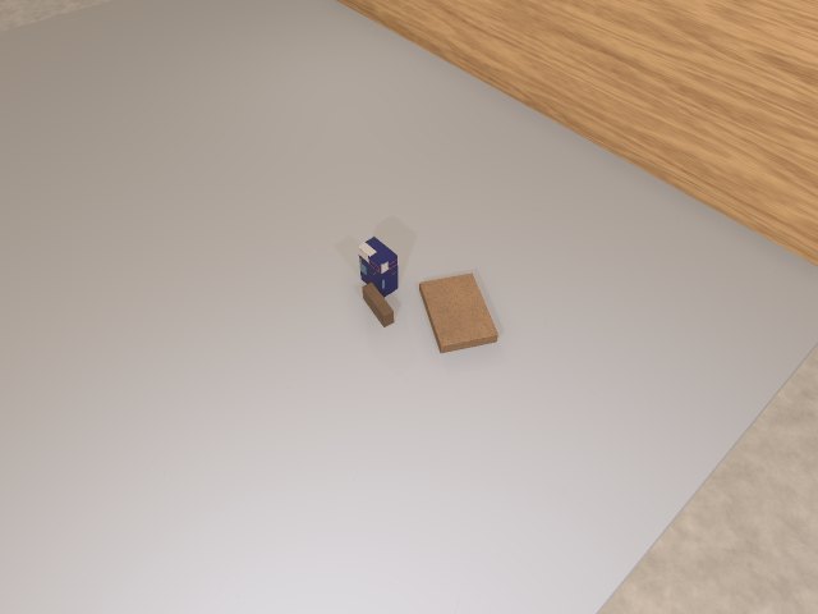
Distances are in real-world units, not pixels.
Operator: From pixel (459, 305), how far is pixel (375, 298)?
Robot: 116 millimetres
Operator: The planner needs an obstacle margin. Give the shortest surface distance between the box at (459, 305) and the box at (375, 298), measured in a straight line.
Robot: 48 millimetres
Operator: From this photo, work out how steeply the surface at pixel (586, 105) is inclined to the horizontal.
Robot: 90 deg
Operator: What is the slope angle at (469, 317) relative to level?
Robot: 0 deg
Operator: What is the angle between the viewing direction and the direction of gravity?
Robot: 38 deg
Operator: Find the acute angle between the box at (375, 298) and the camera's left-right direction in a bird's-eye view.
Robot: 59 deg
